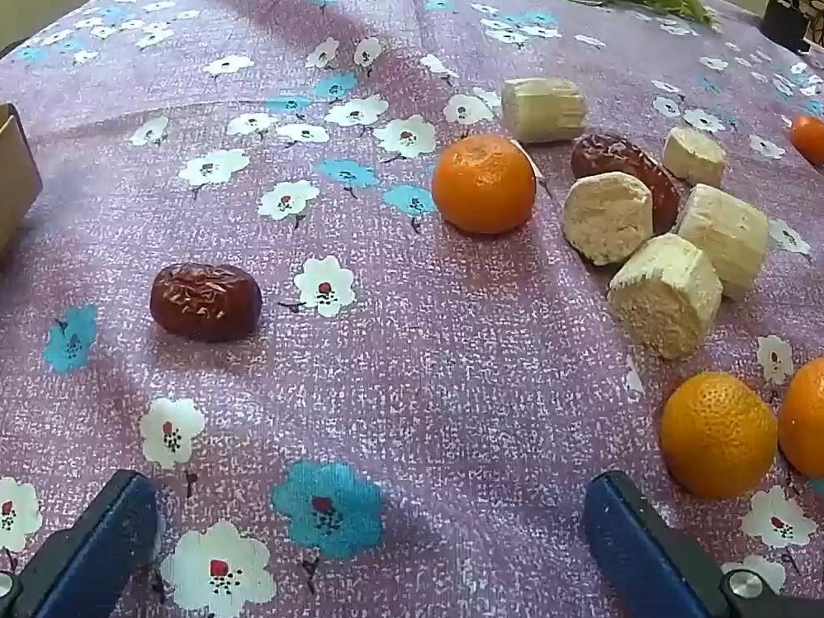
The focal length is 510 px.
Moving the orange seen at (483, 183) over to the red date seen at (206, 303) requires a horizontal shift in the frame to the left.
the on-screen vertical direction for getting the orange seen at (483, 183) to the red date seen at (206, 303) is down
